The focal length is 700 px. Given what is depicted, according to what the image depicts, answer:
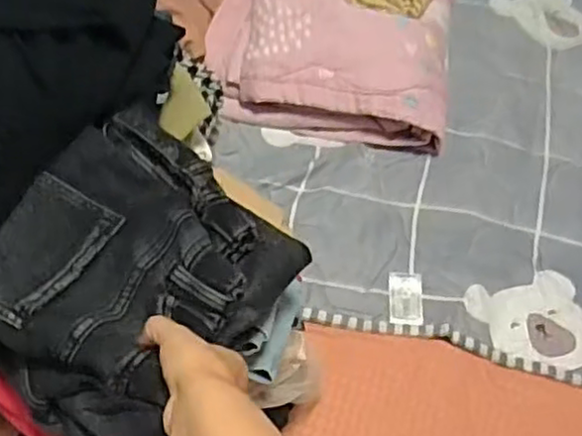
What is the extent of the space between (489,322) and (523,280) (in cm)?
8.9

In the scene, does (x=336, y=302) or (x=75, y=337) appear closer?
(x=75, y=337)

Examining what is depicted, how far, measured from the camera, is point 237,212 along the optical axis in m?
0.61

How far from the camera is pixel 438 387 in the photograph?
2.776 feet

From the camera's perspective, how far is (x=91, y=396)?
53.4 centimetres

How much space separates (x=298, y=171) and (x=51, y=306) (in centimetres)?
50.7

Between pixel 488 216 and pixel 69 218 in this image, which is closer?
pixel 69 218

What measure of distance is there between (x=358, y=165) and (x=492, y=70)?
0.34m

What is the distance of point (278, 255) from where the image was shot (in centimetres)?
62.6

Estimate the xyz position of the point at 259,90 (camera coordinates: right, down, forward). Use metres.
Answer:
(-0.048, -0.182, 1.010)

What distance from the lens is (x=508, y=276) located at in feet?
3.09

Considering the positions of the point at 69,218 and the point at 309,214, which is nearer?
the point at 69,218

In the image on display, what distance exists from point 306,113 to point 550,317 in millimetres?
428

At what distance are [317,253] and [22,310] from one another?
18.37 inches

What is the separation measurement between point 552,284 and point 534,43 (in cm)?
49.2

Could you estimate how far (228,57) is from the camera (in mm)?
1046

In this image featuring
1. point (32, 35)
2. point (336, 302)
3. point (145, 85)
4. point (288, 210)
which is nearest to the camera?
point (32, 35)

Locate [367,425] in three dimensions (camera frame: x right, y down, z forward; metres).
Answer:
(0.087, 0.243, 0.814)

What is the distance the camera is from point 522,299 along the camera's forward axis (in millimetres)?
927

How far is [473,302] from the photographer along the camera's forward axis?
901mm

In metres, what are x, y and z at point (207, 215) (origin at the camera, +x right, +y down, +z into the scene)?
(-0.074, -0.002, 0.605)

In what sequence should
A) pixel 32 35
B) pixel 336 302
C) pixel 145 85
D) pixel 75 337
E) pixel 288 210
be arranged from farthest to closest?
pixel 288 210
pixel 336 302
pixel 145 85
pixel 32 35
pixel 75 337

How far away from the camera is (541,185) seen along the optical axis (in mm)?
1050
